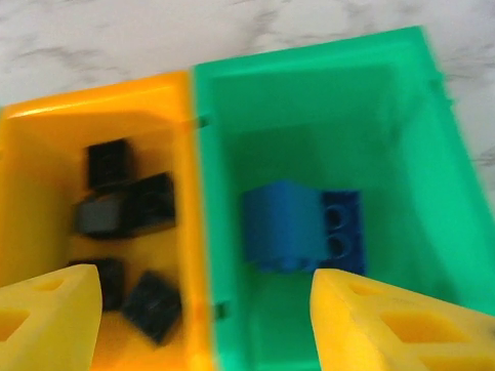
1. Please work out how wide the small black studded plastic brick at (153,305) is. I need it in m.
0.030
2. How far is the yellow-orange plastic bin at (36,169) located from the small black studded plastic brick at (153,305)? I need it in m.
0.109
